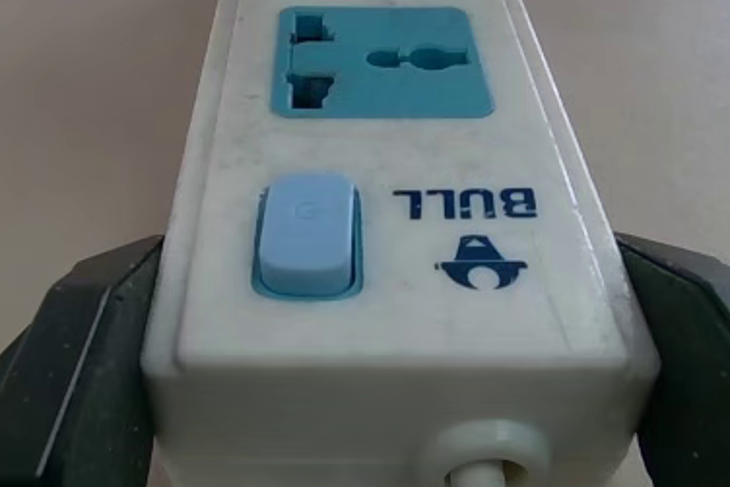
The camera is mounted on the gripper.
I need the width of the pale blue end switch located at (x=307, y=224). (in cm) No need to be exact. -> 1 centimeter
